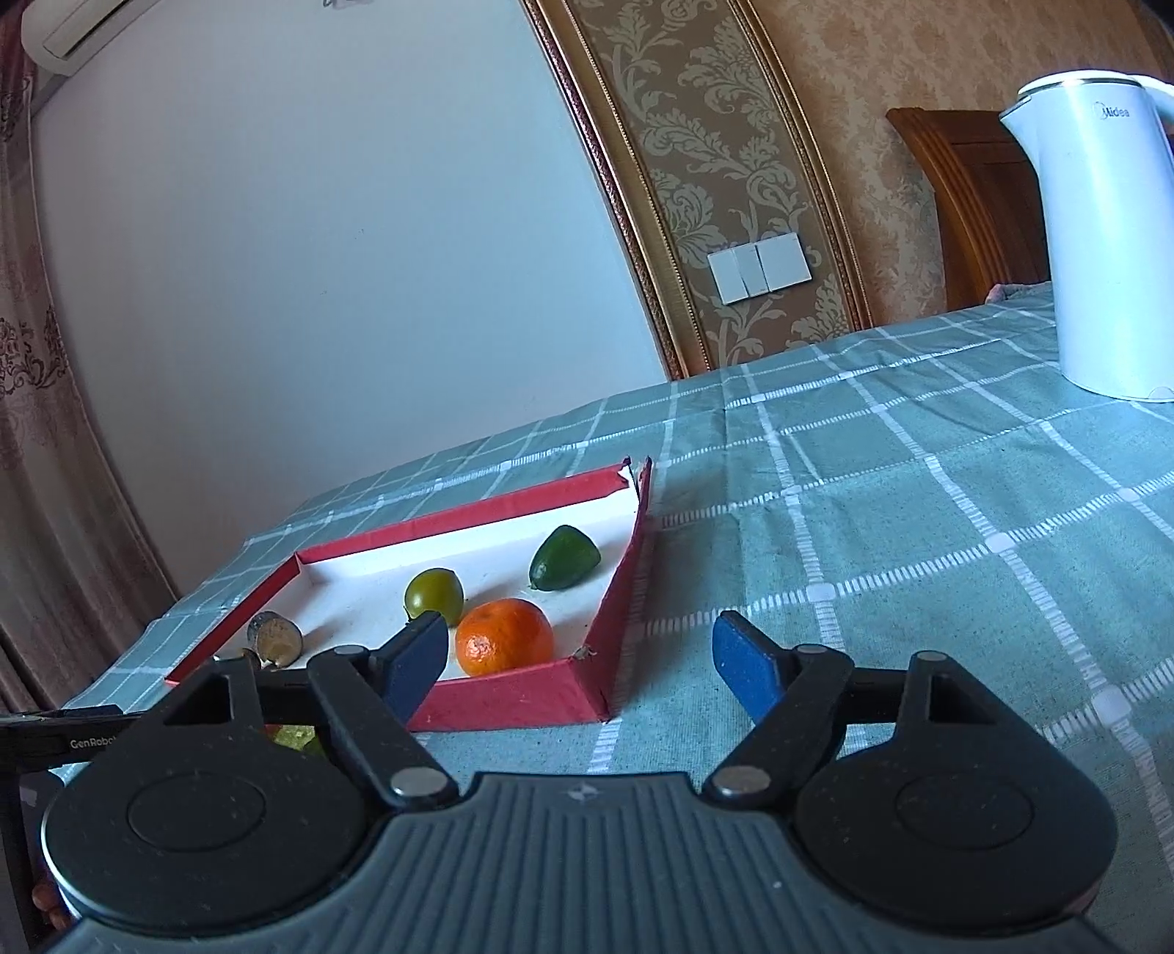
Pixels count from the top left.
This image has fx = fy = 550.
The green avocado-like fruit seen at [564, 561], compared to the red box seen at [340, 591], appears on the right side in the image.
Pushing the red box seen at [340, 591] to the orange seen at [503, 634] moves it, in depth from the camera, closer
